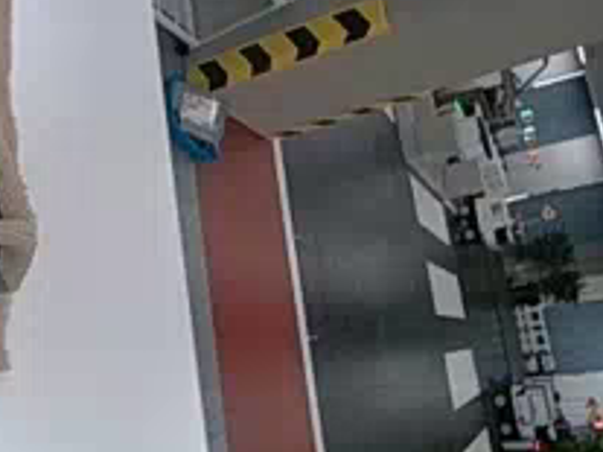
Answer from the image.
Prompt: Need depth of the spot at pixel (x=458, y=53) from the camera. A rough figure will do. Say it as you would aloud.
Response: two hundred fifty-eight centimetres

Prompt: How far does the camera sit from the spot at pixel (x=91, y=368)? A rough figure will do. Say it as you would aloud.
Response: forty-eight centimetres

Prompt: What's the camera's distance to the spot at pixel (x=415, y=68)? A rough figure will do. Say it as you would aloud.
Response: two hundred sixty-three centimetres

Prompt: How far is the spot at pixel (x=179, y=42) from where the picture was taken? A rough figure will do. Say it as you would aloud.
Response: two hundred forty-eight centimetres

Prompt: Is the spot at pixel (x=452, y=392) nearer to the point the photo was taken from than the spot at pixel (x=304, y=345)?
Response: no

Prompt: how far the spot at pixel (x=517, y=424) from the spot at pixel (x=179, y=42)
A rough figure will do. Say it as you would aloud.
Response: seven hundred eighty-two centimetres

